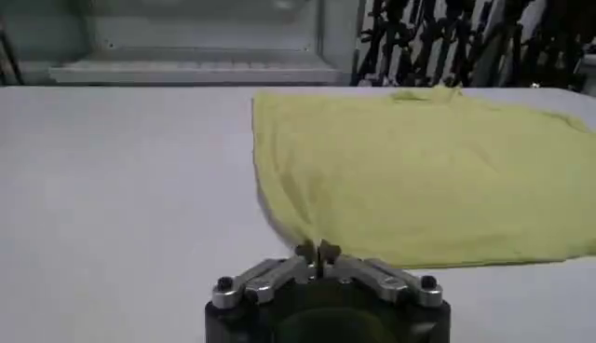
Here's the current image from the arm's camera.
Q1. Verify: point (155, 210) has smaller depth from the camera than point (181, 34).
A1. yes

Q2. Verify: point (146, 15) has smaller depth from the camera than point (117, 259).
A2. no

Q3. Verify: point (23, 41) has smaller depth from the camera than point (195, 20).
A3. yes

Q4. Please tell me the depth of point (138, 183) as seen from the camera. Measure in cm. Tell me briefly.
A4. Around 26.6 centimetres.

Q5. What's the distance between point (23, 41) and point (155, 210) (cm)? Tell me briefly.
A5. Estimated: 97.8 centimetres.

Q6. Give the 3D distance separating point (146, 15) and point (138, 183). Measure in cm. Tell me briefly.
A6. Straight line: 116.0 centimetres.

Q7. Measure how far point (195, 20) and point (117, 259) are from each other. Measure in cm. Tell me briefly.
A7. It comes to 119.7 centimetres.

